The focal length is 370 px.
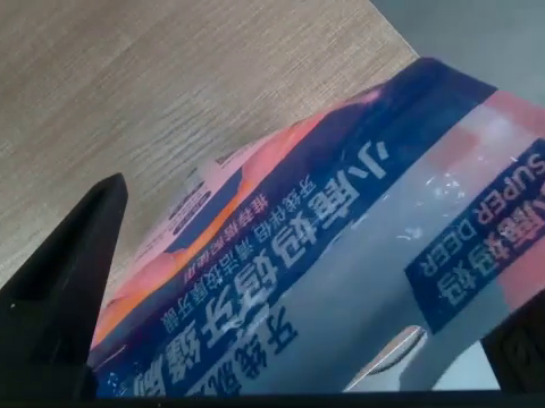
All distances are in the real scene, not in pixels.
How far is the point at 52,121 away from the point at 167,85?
0.08m

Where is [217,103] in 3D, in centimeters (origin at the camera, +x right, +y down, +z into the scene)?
(-3.6, -6.4, 23.3)

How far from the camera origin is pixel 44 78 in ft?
0.72

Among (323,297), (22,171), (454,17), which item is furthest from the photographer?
(454,17)

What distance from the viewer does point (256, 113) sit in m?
0.23

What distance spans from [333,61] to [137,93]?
12.7 cm

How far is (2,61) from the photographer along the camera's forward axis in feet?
0.71

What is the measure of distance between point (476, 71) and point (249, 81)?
1.05 metres

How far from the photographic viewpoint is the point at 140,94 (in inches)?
8.95

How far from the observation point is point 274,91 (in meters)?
0.24

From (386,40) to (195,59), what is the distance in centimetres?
12.5

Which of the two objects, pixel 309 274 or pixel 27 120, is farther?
pixel 27 120

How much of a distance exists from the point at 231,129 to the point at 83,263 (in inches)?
6.43

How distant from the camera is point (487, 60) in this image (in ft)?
3.51

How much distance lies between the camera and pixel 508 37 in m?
1.07

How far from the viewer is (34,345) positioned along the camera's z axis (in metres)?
0.06

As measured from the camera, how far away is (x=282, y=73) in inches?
9.35

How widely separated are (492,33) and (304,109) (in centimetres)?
109.8

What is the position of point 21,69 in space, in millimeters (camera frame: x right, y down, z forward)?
(-161, -86, 219)

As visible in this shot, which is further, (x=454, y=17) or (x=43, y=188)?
(x=454, y=17)

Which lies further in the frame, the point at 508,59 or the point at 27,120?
the point at 508,59

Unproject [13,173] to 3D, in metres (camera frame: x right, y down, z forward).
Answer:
(-0.164, -0.019, 0.217)

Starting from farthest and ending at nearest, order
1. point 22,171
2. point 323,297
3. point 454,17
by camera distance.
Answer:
point 454,17 > point 22,171 > point 323,297
